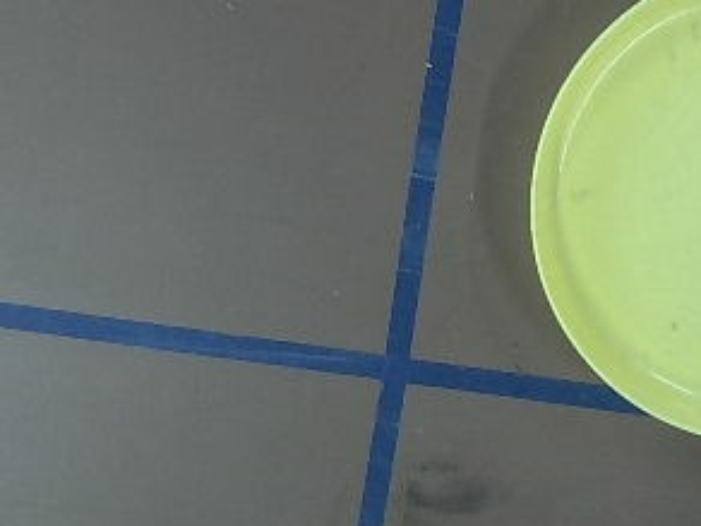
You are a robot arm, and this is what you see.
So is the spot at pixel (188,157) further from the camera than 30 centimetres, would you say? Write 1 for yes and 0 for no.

1

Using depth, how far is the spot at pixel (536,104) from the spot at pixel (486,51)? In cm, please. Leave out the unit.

2.8

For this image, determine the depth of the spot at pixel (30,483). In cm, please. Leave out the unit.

45.5

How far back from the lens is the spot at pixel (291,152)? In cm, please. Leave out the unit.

42.9

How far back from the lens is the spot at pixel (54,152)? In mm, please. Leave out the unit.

431

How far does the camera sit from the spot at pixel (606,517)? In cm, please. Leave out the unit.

45.1

